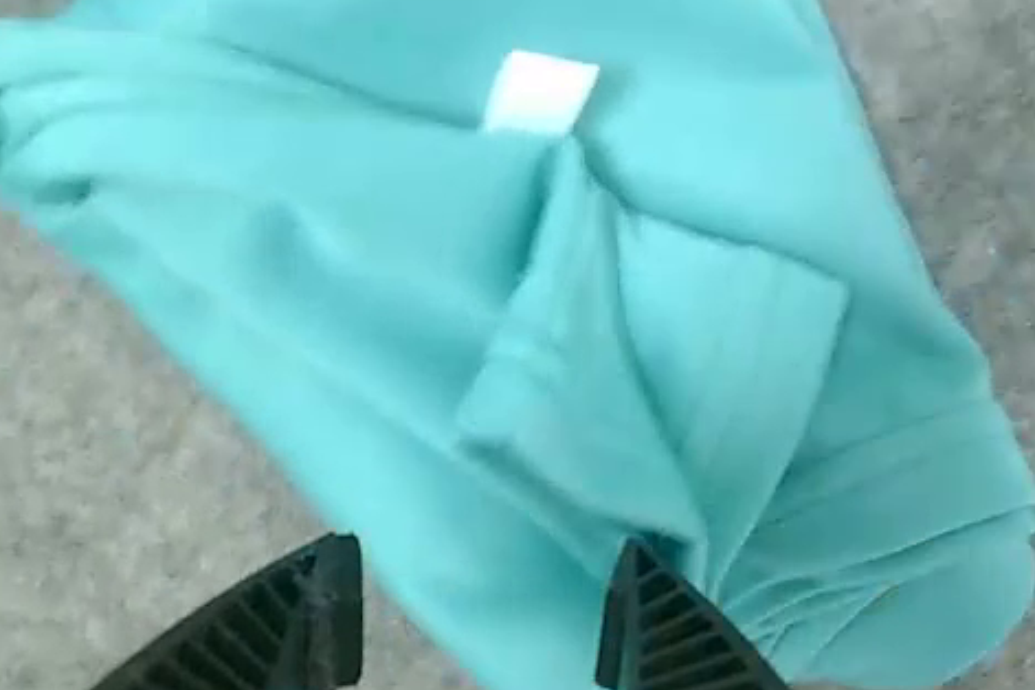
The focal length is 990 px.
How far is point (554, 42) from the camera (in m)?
0.16
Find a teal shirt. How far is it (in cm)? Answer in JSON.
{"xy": [473, 273], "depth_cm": 14.9}
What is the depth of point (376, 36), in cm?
15.5
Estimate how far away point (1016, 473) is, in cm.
17.1
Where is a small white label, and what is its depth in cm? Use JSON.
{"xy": [541, 88], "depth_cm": 16.4}
